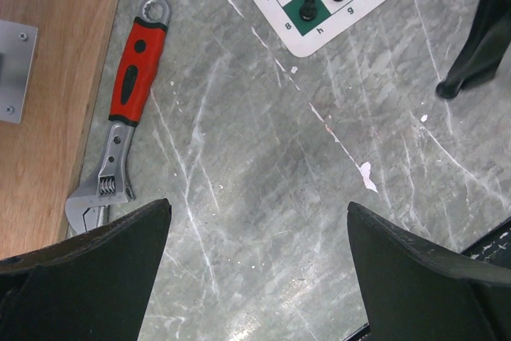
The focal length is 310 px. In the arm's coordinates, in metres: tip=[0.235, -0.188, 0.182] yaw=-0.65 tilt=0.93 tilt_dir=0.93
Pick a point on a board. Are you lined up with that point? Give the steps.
Board: pixel (305, 35)
Where the gripper would land if lowered straight down: (267, 196)
Offset right in the picture ≈ 0.038 m
Offset up in the picture ≈ 0.165 m
Picture right, in the arm's axes = (cos(yaw), sin(yaw)) = (cos(-0.65), sin(-0.65)) = (0.796, -0.605)
Picture up, in the arm's axes = (-sin(yaw), cos(yaw)) = (0.605, 0.796)
Move = offset right × picture right + offset up × picture up = 0.038 × (0.796, -0.605) + 0.165 × (0.605, 0.796) = (0.130, 0.108) m
New position = tip + move = (0.235, -0.188) + (0.130, 0.108) = (0.365, -0.080) m
Length of the move = √(0.130² + 0.108²) = 0.169 m
Lined up (within 0.02 m)? 0.169 ≥ 0.02, so no
